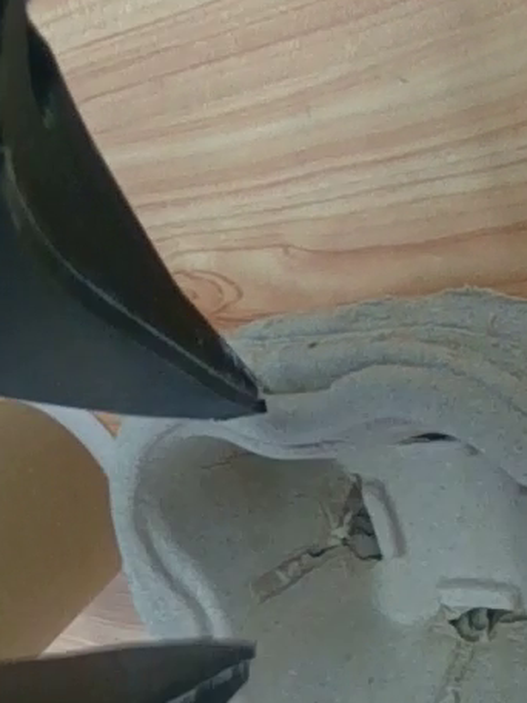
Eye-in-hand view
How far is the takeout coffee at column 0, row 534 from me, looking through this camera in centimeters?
The camera is separated from the takeout coffee at column 0, row 534 by 26.1 centimeters.
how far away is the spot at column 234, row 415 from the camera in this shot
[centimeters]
The distance between the lens and the spot at column 234, row 415 is 13.8 centimeters.
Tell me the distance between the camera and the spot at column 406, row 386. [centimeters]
The image puts the spot at column 406, row 386 at a depth of 14.6 centimeters.
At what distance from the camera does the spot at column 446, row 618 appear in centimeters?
The spot at column 446, row 618 sits 21.1 centimeters from the camera.
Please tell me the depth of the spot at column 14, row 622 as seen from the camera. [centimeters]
The z-distance from the camera to the spot at column 14, row 622 is 25.8 centimeters.
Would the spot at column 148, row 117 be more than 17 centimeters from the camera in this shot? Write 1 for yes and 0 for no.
1
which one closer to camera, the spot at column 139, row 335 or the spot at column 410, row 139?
Of the spot at column 139, row 335 and the spot at column 410, row 139, the camera is closer to the spot at column 139, row 335.
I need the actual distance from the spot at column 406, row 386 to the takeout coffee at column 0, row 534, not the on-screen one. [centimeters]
The vector from the spot at column 406, row 386 to the takeout coffee at column 0, row 534 has a length of 15.2 centimeters.
